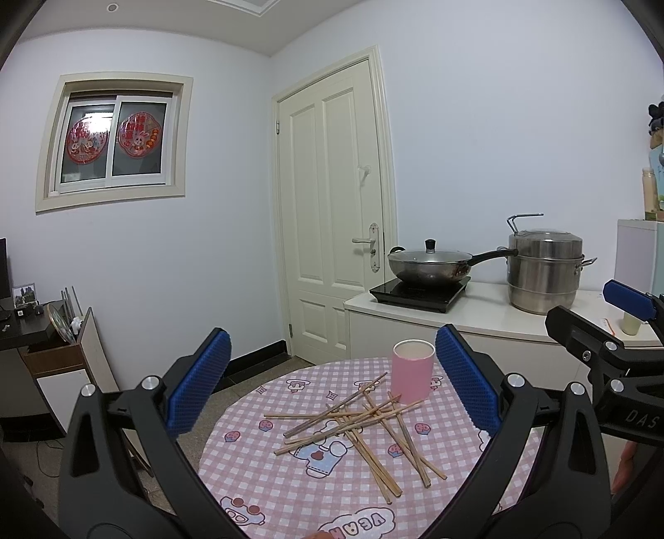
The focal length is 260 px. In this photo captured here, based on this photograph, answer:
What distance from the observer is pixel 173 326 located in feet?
4.371

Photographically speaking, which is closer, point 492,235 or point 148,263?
point 492,235

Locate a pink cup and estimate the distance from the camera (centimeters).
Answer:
(412, 371), 40.6 centimeters

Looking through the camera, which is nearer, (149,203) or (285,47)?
(149,203)

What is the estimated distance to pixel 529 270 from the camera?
0.589 metres

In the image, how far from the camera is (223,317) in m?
1.602

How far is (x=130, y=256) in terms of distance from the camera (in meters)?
1.127

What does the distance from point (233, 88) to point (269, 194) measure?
900 millimetres

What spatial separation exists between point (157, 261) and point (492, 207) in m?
1.760

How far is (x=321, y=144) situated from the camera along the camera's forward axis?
4.858 feet

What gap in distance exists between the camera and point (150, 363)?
1190mm

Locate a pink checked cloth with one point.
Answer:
(265, 476)

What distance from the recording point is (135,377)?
3.596 feet

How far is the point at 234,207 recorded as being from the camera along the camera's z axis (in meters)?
1.638

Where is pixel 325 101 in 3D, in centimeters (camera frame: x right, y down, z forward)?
(-6.0, -97.4, 141.2)

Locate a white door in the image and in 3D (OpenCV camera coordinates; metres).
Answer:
(332, 216), at (-0.014, -0.233, 1.504)

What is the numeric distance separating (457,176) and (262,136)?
143.2 centimetres

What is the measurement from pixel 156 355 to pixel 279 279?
1.075 metres

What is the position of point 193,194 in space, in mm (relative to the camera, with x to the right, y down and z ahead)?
(-890, -387, 1410)

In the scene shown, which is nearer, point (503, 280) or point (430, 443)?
point (430, 443)
